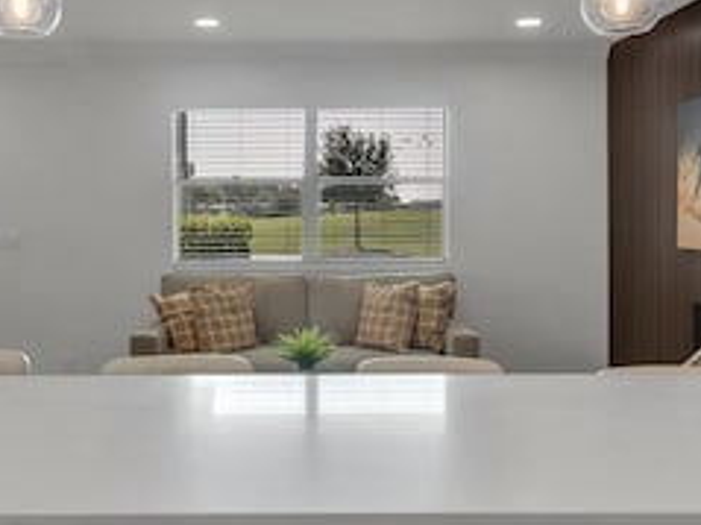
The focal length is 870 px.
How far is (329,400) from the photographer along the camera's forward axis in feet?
5.73

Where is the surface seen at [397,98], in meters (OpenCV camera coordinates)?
(0.30, -1.09, 5.74)

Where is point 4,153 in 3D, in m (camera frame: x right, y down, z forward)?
(-2.29, -0.72, 5.60)

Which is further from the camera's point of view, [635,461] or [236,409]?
[236,409]

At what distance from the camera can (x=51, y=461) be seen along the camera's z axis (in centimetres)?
130

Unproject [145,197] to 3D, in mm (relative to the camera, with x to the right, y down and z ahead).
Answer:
(-1366, -434, 5690)

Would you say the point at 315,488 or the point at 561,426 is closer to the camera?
the point at 315,488

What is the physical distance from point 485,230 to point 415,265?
1.70ft

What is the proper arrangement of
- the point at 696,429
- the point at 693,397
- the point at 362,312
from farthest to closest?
the point at 362,312 → the point at 693,397 → the point at 696,429

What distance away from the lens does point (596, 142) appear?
5.82 metres

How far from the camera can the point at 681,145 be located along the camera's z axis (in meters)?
4.68

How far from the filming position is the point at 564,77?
579cm

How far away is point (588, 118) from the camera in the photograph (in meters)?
5.81

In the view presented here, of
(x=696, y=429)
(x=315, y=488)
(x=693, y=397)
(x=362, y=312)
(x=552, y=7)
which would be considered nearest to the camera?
(x=315, y=488)

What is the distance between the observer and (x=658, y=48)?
16.6ft

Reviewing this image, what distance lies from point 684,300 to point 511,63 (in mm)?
1940

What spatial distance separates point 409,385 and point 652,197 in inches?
144

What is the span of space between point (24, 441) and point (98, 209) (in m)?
4.45

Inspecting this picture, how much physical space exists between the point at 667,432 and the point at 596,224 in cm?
449

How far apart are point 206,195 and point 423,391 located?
13.5 ft

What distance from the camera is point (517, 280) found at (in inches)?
230

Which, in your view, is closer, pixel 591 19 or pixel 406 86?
pixel 591 19

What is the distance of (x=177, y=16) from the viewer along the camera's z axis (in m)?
4.67
